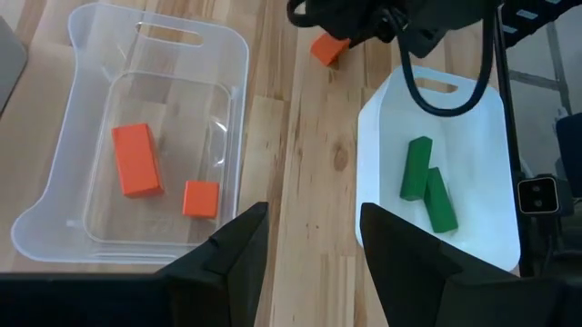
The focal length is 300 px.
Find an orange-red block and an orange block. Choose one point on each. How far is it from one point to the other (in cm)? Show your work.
Orange-red block: pixel (328, 46), depth ≈ 35.5 cm
Orange block: pixel (134, 143), depth ≈ 25.6 cm
Gap in the image plane ≈ 22.1 cm
Depth gap = 35.5 - 25.6 = 9.9 cm
Total distance = √(gap in the image plane² + depth gap²) = √(22.1² + 9.9²) = 24.2 cm
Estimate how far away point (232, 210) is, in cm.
29.6
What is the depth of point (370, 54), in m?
0.387
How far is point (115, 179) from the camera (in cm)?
27.5
